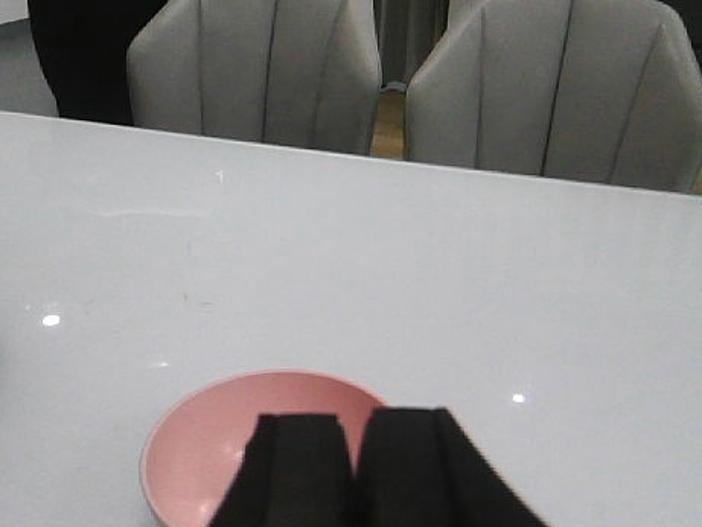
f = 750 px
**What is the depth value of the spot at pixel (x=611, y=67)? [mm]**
Close to 1184 millimetres.

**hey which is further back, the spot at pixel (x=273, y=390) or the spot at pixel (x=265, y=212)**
The spot at pixel (x=265, y=212) is the farther one.

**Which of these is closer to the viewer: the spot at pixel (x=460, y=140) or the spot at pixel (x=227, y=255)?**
The spot at pixel (x=227, y=255) is nearer the lens.

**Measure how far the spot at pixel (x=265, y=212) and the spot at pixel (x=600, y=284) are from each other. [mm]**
Roughly 330 millimetres.

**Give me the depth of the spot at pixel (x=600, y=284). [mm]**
Somewhere near 654 millimetres.

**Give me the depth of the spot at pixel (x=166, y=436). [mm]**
383 millimetres.

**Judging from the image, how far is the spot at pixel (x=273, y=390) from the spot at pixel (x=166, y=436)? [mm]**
Somewhere around 64 millimetres.

